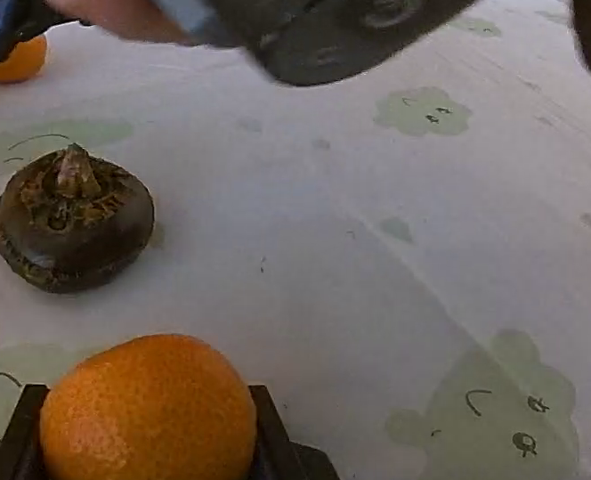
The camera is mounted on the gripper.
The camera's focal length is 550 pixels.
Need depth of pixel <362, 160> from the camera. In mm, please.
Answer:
I'd say 219 mm.
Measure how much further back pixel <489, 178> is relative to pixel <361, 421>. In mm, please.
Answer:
About 98 mm further away.
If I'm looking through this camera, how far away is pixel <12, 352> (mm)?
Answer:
Depth: 125 mm.
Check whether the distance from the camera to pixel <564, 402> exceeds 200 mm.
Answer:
No
